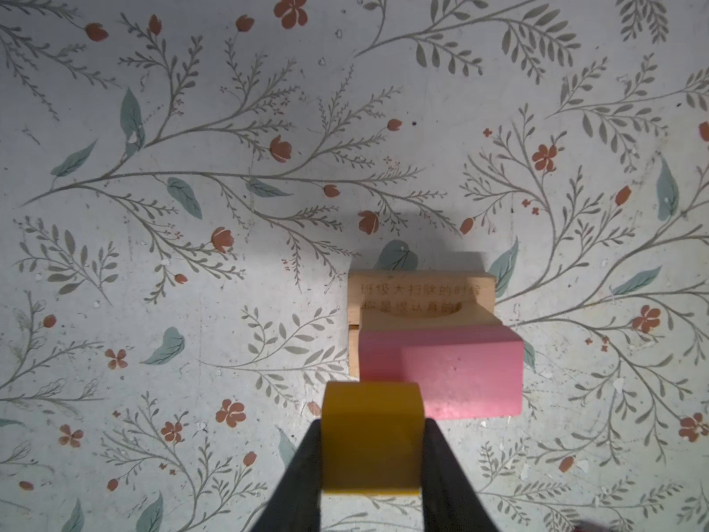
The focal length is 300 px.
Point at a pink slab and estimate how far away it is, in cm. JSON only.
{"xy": [461, 362], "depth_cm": 10.7}
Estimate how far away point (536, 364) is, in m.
0.17
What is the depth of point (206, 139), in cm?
15.0
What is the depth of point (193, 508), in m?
0.18
